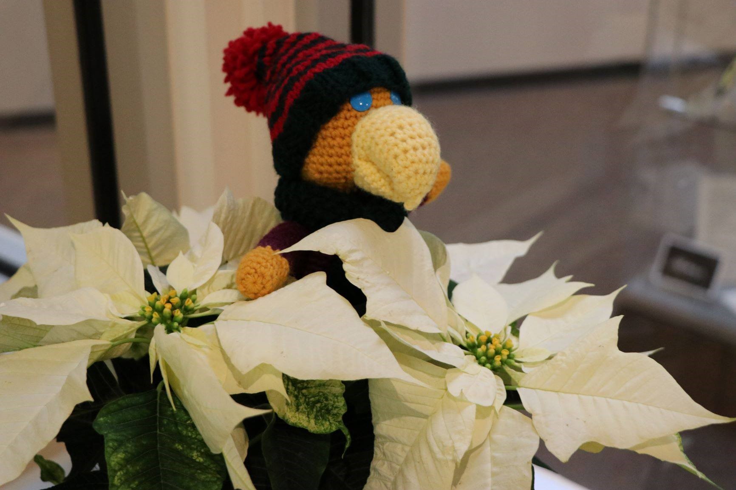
Question: Camera-to-red and black striped hat at [301, 84] range? [cm] Answer in JSON.
Answer: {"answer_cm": 61.8}

Question: For my lab report, what is the width of the red and black striped hat at [301, 84]? [cm] Answer in JSON.
Answer: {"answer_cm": 11.0}

Question: Give me the longest visible dimension of the red yarn pompom. [cm] Answer in JSON.
Answer: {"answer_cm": 5.2}

Question: Looking at this photo, is the green poinsettia leaf at [156, 446] or the crocheted eagle doll farther from where the picture was taken? Answer in JSON.
Answer: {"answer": "crocheted eagle doll"}

Question: Can I get the width of the crocheted eagle doll? [cm] Answer in JSON.
Answer: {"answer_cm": 9.9}

Question: To pick up the yellow crocheted beak, how wide is it across? [cm] Answer in JSON.
Answer: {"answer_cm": 5.1}

Question: Estimate depth: the red yarn pompom. [cm] Answer in JSON.
Answer: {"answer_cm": 66.6}

